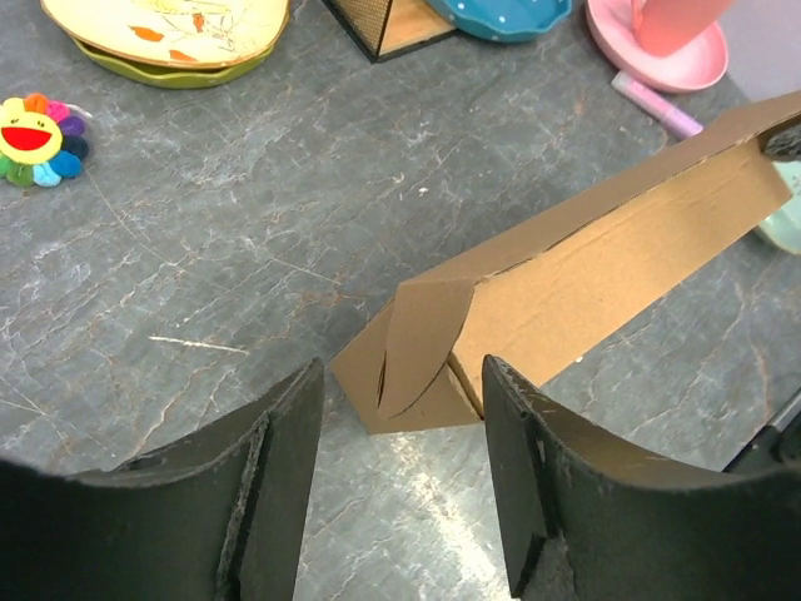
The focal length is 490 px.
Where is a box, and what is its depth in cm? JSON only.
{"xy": [548, 287], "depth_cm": 21.7}
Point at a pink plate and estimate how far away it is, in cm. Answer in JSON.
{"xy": [696, 68], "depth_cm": 59.7}
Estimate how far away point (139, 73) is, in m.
0.385
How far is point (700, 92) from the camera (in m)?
0.612
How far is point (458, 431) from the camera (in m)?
0.376
